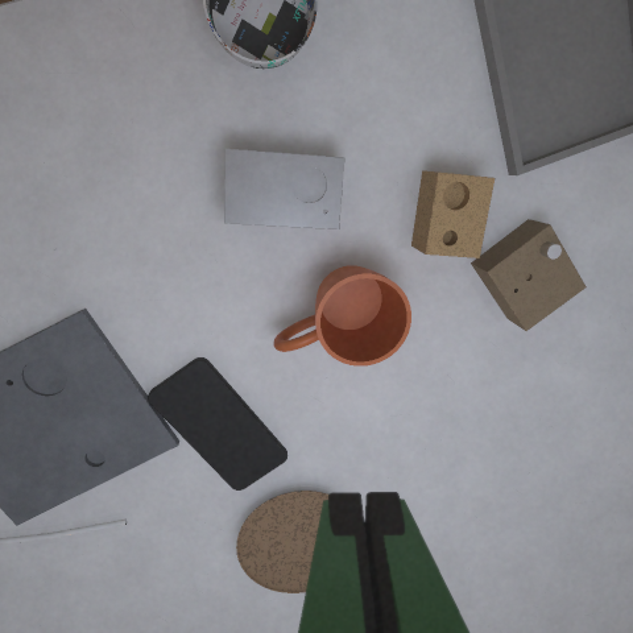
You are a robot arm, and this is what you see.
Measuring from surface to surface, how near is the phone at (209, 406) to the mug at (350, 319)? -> 7.2 centimeters
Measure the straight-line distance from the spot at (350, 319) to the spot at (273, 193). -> 14.7 centimeters
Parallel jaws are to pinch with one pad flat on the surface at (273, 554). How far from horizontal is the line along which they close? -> 90 degrees
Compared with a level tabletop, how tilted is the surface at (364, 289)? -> 0 degrees
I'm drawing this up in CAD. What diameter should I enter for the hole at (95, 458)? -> 1.9 centimeters
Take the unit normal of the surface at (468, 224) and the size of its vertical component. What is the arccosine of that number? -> 0 degrees
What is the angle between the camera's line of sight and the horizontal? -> 71 degrees
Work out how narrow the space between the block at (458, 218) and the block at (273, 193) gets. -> 7.8 centimeters
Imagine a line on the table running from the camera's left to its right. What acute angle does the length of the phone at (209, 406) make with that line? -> 55 degrees
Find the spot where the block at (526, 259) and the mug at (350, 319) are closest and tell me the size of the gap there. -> 8.4 centimeters
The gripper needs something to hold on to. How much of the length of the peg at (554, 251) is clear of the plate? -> 1.2 centimeters
